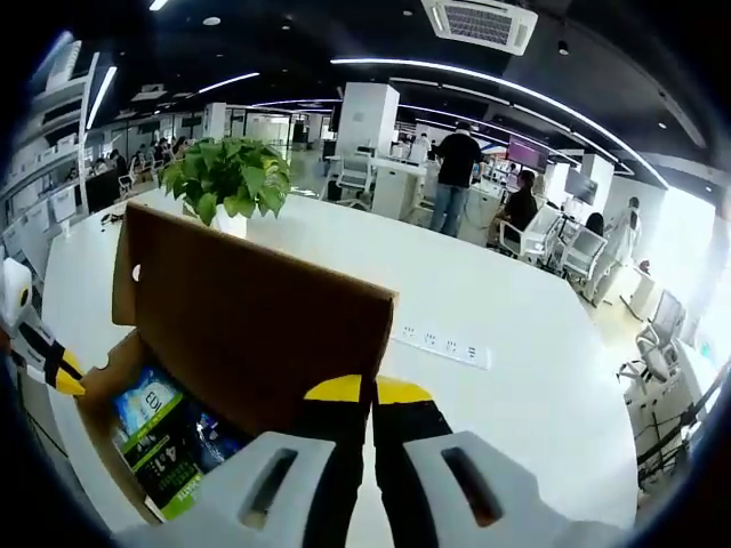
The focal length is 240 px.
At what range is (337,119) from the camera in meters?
4.959

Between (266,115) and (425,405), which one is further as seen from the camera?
(266,115)

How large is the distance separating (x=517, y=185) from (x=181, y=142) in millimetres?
6880

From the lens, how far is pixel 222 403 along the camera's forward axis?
6.12 inches

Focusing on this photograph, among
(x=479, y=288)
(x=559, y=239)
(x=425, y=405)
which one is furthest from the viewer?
(x=559, y=239)

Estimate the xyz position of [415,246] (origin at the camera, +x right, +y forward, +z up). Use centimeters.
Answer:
(15.7, 76.3, 7.6)

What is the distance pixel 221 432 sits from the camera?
0.504 ft

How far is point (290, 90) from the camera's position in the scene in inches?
183.42

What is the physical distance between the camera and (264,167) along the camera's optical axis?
0.524 m

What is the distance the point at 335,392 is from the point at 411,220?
10.567 ft

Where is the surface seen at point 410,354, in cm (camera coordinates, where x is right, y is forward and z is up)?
(7.3, 37.6, -14.0)

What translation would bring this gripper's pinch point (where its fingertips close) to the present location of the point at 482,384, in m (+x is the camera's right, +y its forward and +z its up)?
(0.178, 0.200, -0.132)

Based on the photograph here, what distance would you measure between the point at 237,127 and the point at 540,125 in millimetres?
7653

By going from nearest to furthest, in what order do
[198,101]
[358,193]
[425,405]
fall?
[425,405]
[358,193]
[198,101]

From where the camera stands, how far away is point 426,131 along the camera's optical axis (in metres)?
5.110

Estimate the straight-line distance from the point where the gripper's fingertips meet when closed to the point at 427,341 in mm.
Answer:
303

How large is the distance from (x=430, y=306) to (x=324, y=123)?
599.7 cm

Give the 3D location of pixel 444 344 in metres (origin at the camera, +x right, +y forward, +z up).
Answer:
(0.141, 0.403, -0.134)

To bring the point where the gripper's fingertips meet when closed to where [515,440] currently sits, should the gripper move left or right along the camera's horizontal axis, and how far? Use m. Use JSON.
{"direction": "right", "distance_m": 0.206}

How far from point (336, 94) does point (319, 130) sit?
104.7 cm

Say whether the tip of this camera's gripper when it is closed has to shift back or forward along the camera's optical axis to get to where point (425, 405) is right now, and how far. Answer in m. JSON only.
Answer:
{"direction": "back", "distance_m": 0.050}

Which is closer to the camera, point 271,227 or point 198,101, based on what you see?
point 271,227

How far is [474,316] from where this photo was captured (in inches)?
19.02

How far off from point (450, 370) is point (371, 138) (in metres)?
5.258

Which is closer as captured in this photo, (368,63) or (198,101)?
(368,63)

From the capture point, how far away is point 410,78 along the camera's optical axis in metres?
3.797

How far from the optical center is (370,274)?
0.574m
